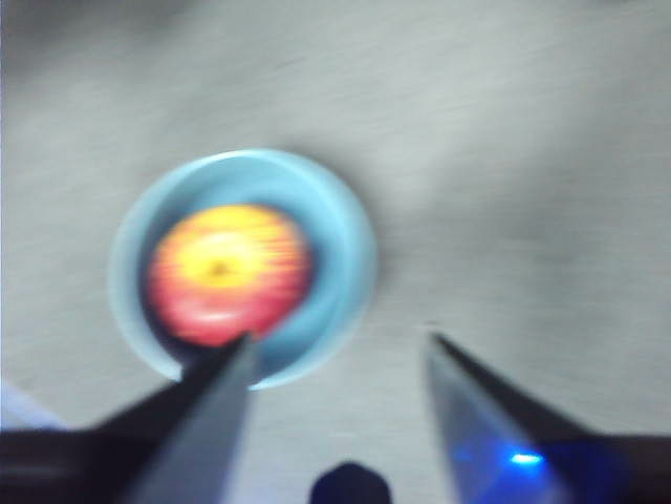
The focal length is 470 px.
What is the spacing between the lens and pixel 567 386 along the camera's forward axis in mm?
297

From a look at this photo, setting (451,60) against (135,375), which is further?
(451,60)

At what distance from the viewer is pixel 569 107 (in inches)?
12.26

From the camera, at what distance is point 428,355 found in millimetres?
128

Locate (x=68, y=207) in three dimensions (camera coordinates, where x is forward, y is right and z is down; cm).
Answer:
(28.4, -16.4, -2.6)

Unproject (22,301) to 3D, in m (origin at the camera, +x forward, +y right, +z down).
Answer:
(0.277, -0.187, 0.030)

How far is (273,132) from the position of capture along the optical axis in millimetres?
297

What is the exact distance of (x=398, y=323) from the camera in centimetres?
29.3

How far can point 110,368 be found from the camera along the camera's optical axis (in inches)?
10.93

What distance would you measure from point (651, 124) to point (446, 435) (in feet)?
0.978

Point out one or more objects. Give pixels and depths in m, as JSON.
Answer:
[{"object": "apple", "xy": [229, 275], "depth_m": 0.224}, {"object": "bowl", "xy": [336, 253], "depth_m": 0.277}]

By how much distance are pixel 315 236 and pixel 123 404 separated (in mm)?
148

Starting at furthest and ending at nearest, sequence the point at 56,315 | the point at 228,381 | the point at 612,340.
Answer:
the point at 612,340, the point at 56,315, the point at 228,381

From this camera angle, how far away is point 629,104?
0.315 meters

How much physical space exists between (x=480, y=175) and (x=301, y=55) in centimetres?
13.8

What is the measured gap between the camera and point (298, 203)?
279 mm

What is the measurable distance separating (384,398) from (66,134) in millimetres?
250

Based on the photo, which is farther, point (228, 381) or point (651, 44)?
point (651, 44)
